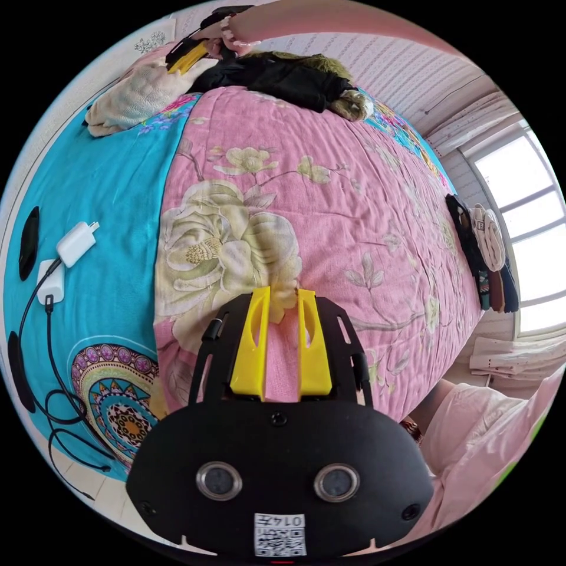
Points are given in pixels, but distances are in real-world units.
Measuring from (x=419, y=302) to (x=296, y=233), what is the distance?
0.23 meters

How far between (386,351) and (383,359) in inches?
0.49

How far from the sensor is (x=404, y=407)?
20.8 cm

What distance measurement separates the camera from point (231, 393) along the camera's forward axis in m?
0.06

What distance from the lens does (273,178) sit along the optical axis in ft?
0.60

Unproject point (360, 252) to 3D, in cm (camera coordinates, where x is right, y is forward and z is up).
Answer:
(10.2, 20.7, 4.9)

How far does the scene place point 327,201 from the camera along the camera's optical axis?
200mm

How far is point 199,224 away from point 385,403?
34.1 cm

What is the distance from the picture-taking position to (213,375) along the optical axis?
0.06m

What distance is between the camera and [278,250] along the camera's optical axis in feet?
0.55

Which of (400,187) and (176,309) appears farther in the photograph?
(400,187)

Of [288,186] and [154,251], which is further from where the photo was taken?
[288,186]

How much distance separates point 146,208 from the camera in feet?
0.43

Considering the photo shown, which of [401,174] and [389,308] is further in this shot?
[401,174]

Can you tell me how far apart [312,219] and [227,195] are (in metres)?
0.10

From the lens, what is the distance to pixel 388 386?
0.630 feet

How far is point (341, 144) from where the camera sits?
244mm

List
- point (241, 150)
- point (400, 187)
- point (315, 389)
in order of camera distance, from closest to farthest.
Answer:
point (315, 389) → point (241, 150) → point (400, 187)

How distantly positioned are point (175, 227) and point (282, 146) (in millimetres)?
192

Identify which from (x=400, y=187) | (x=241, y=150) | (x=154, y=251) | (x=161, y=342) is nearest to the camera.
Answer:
(x=161, y=342)

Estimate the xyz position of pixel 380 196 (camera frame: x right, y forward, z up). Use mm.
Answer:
(181, 253, 174)

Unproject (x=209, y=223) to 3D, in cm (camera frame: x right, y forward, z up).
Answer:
(-7.7, 15.2, 6.6)

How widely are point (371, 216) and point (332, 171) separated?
0.306ft
